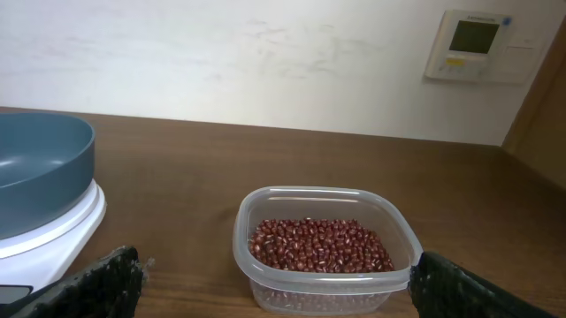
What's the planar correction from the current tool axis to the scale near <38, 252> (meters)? Left by 0.224m / down by 0.116m
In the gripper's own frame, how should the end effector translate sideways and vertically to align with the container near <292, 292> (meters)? Right by 0.009m / down by 0.124m
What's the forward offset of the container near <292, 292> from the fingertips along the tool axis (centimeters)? 9.4cm
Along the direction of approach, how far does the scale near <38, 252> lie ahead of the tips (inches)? 5.1in
